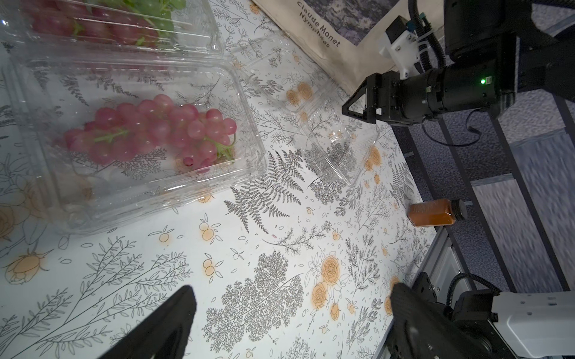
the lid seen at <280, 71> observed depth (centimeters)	36.5
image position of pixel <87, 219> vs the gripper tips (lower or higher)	higher
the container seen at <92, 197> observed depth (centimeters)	18.5
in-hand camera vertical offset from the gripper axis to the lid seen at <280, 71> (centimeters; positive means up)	+8.4
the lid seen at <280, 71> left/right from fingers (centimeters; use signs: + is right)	-1.8
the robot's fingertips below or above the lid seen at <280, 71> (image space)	below
